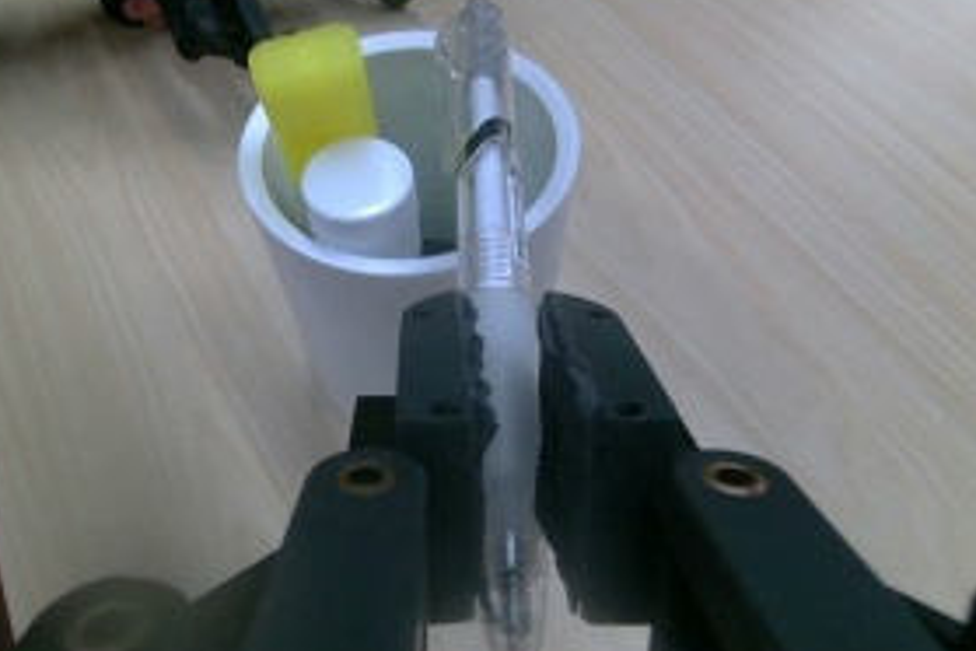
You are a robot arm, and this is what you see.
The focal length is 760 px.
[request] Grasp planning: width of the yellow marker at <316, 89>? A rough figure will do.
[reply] 2 centimeters
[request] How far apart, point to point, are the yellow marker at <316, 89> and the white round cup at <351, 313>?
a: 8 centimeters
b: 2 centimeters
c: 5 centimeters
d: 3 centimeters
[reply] c
